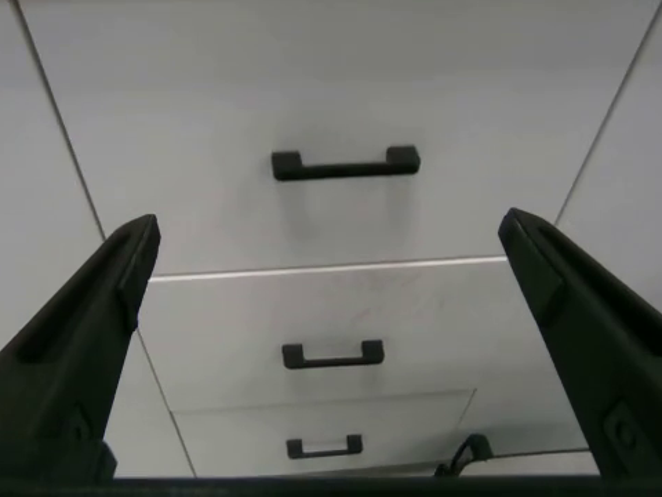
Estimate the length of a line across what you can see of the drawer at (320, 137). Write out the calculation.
Real size ≈ 35.9 cm
Opposite edges: (71, 137), (593, 137)
Size in the image = 593 - 71 = 522 px
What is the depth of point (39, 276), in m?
0.367
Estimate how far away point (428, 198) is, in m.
0.342
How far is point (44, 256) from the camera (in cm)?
35.3
